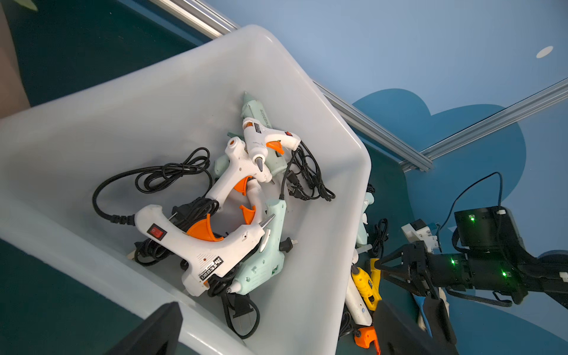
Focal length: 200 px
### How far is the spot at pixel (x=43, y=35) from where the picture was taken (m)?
0.255m

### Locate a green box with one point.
can't see any green box

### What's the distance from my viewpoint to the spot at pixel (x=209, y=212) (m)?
0.261m

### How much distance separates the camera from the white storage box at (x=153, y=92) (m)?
0.190m

